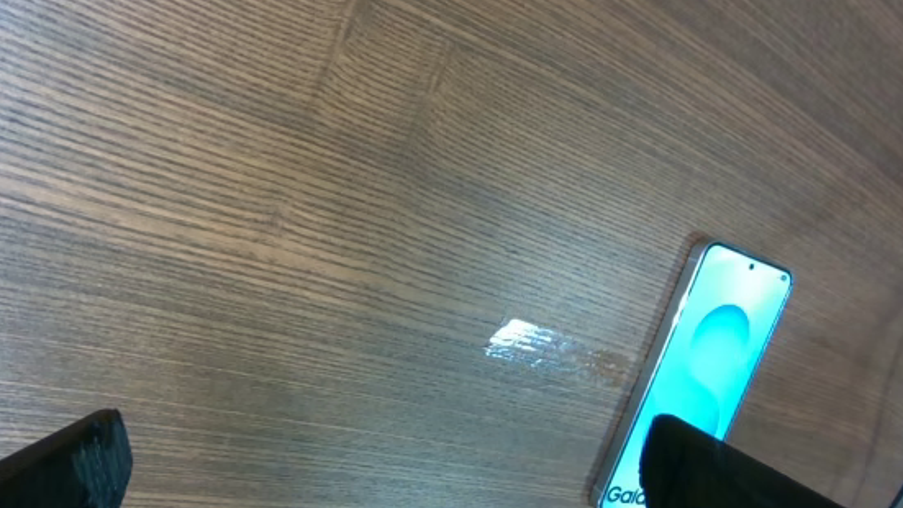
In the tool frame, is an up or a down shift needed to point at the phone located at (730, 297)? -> down
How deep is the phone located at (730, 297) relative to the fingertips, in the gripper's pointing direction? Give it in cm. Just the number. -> 15.1
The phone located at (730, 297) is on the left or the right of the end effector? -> right
